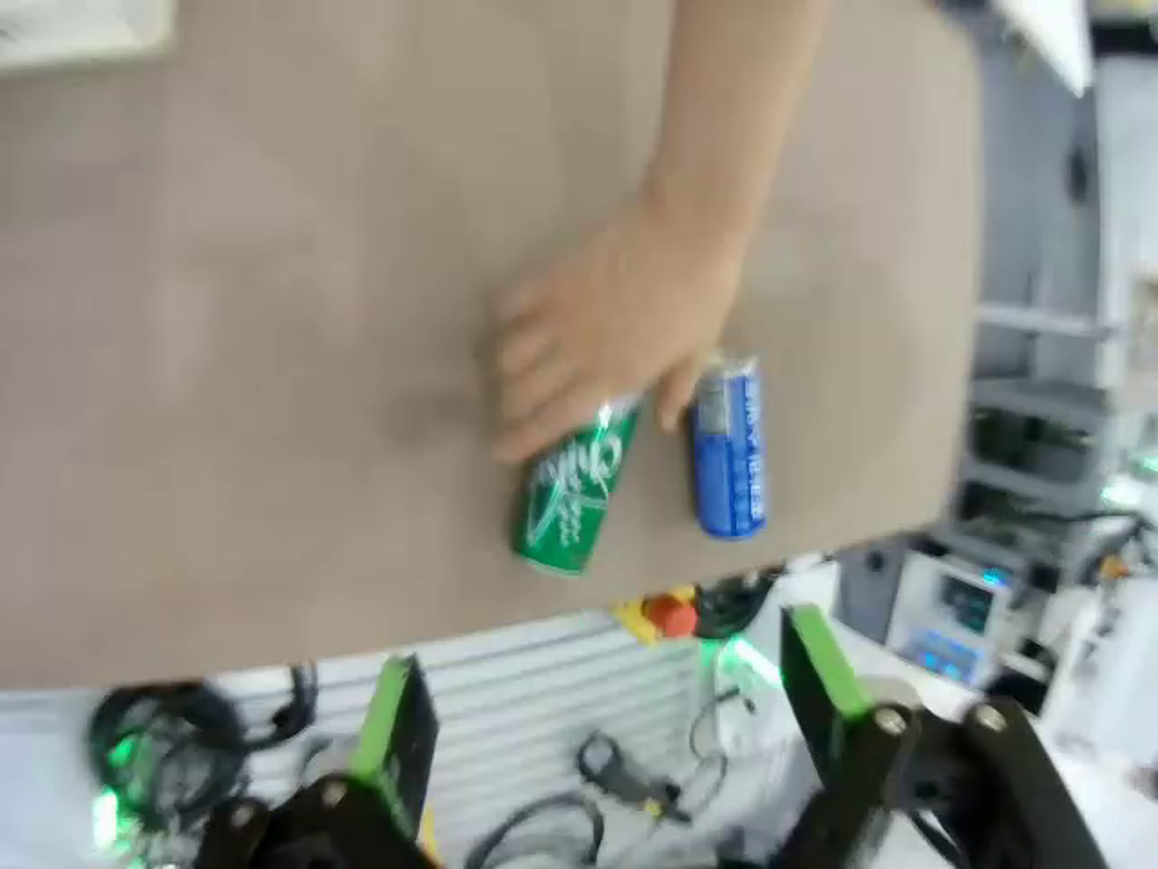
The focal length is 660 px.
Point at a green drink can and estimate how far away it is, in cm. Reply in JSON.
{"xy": [572, 480], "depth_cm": 40.0}
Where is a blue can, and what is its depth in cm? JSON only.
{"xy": [726, 411], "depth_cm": 45.3}
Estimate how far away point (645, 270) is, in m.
0.314
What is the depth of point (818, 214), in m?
0.517
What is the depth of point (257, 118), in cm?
29.7
